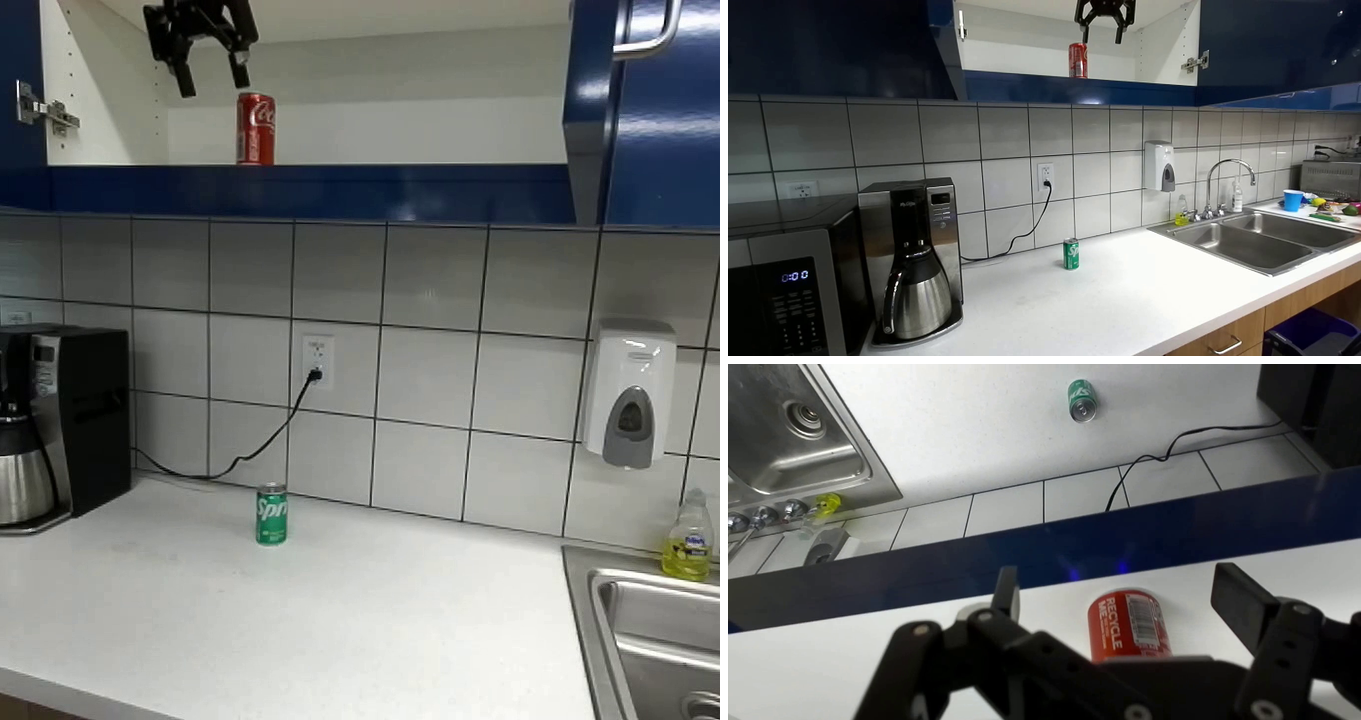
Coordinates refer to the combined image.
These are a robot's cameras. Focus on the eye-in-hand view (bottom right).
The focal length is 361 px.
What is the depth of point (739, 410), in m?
0.97
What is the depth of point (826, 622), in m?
0.30
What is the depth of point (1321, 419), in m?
0.65
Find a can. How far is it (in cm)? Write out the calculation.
Location: (1129, 623)
Edge pixels: (1089, 627), (1163, 621)
Size in pixels = sqrt((1163 - 1089)^2 + (627 - 621)^2) = 74 px
Physical size: about 5.3 cm
Depth = focal length * physical size / size in pixels = 361 * 5.3 / 74 = 25.9 cm
